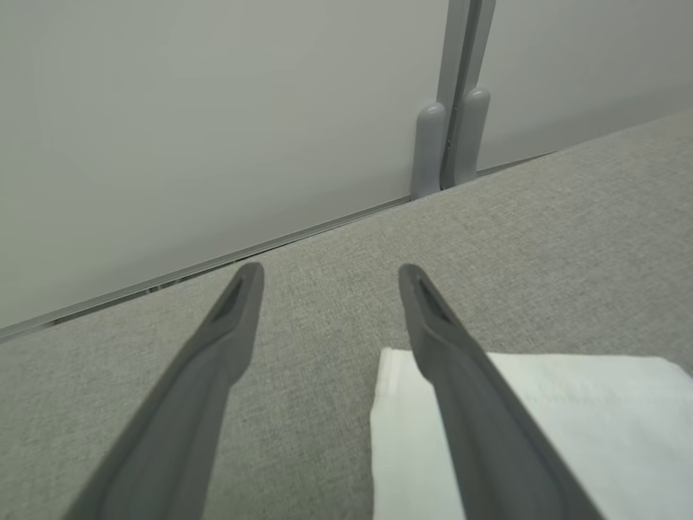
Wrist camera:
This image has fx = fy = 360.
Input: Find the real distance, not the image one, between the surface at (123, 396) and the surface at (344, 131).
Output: 37.0 cm
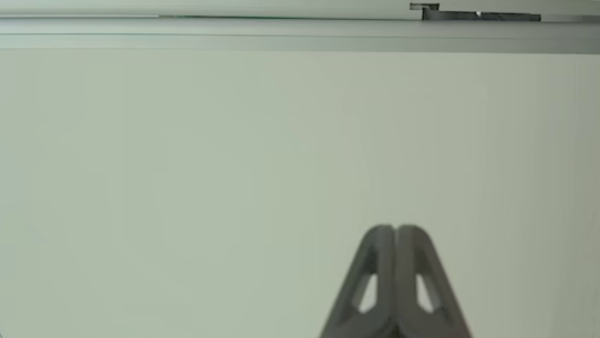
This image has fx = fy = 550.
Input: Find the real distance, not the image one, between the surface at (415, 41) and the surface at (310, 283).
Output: 44.1 cm
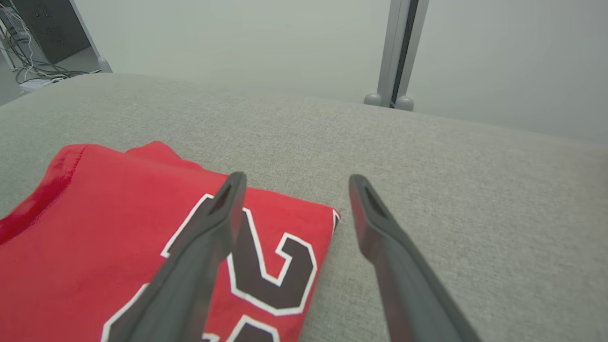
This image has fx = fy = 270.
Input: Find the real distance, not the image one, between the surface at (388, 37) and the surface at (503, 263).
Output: 49.2 cm
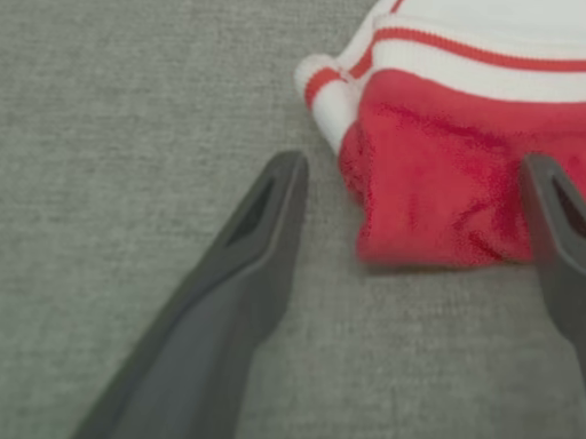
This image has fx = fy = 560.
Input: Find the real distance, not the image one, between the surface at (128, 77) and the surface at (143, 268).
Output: 5.0 cm
